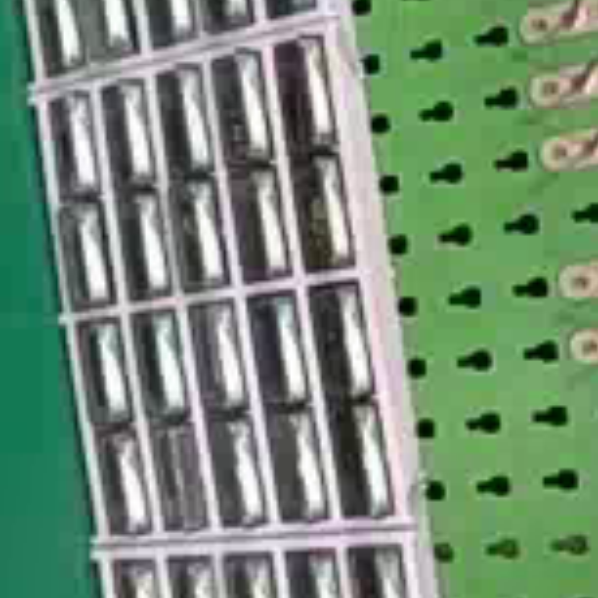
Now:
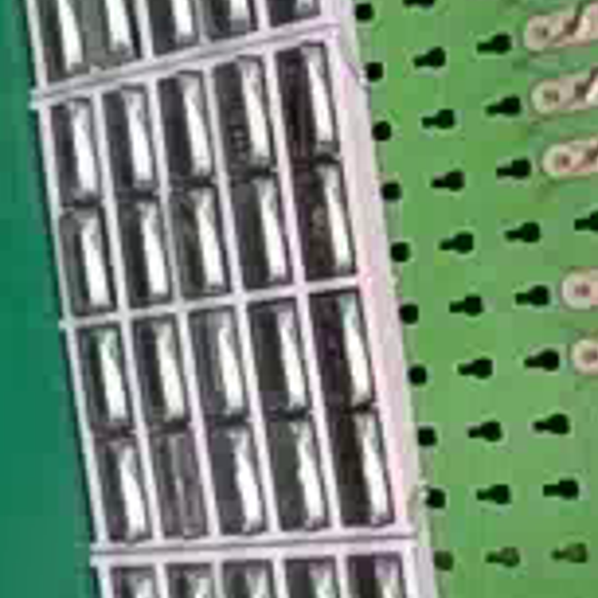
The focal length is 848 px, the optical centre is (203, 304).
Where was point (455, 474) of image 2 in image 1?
[454, 466]
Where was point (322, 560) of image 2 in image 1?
[322, 552]
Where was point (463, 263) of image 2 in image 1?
[461, 256]
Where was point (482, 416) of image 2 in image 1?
[481, 408]
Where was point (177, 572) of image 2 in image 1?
[178, 565]
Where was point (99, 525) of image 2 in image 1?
[100, 519]
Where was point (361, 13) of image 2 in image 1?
[358, 6]
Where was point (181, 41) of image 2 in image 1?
[179, 34]
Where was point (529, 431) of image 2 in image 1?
[528, 423]
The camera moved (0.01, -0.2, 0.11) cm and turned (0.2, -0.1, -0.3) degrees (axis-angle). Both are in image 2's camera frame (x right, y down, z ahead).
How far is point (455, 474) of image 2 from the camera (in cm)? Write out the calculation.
Match in image 1: (454, 466)
Lens distortion: small
Without the rotation = (454, 466) rotated by (-0.2, 0.1, 0.3) degrees = (455, 470)
Shift in y = 470 - 474 = -4 px, too small to triangulate
Depth ~ 67.0 cm
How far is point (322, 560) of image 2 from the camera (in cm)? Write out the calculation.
Match in image 1: (322, 552)
Lens distortion: small
Without the rotation = (322, 552) rotated by (-0.2, 0.1, 0.3) degrees = (322, 556)
Shift in y = 556 - 560 = -4 px, too small to triangulate
Depth ~ 54.7 cm
